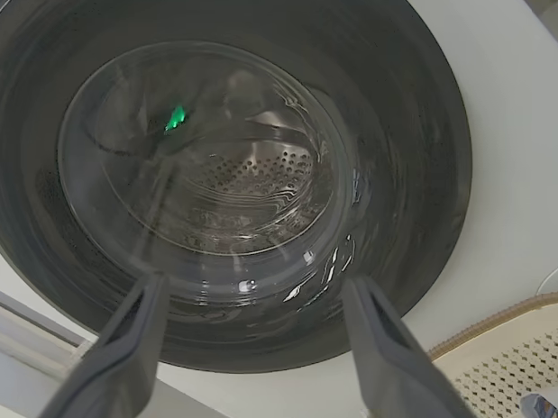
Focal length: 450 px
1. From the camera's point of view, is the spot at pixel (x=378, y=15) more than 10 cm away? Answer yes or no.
Yes.
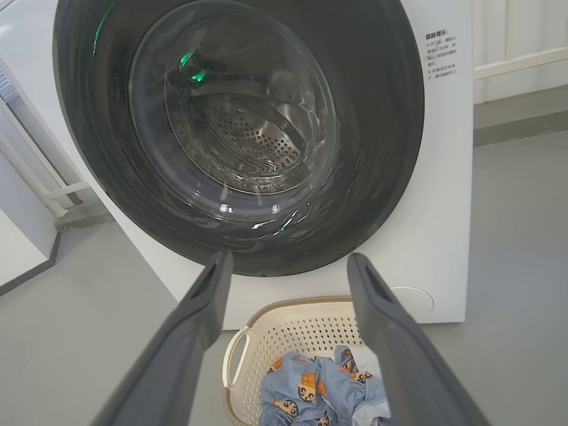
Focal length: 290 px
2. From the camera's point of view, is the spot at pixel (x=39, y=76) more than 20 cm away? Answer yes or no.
Yes.
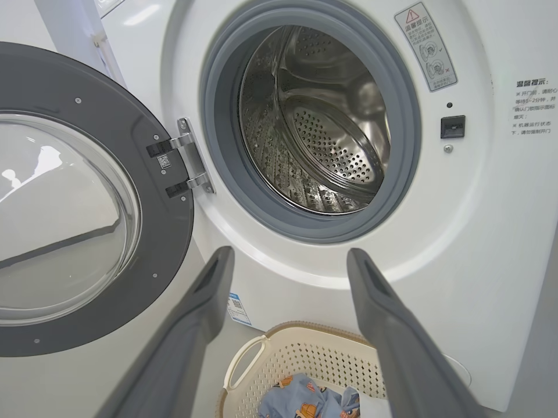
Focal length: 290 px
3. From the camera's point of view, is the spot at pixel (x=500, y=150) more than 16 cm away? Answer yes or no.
Yes.
